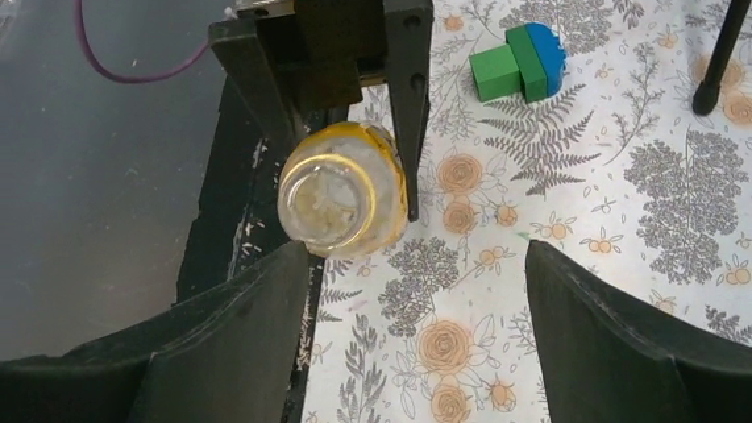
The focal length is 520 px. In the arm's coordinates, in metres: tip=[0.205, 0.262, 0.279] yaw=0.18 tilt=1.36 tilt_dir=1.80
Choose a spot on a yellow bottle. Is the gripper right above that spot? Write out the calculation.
Yellow bottle: pixel (340, 186)
Spot straight below the gripper: (492, 377)
Error right in the image ≈ -0.028 m
Error up in the image ≈ 0.027 m
Image right, in the arm's axes = (cos(yaw), sin(yaw)) = (cos(0.18), sin(0.18)) = (0.984, 0.179)
Image up, in the arm's axes = (-sin(yaw), cos(yaw)) = (-0.179, 0.984)
Move = error right × image right + error up × image up = -0.028 × (0.984, 0.179) + 0.027 × (-0.179, 0.984) = (-0.032, 0.022) m
Goal = tip + move = (0.205, 0.262) + (-0.032, 0.022) = (0.173, 0.284) m
Length of the move = √((-0.032)² + 0.022²) = 0.039 m
Lined up (within 0.02 m)? 0.039 ≥ 0.02, so no
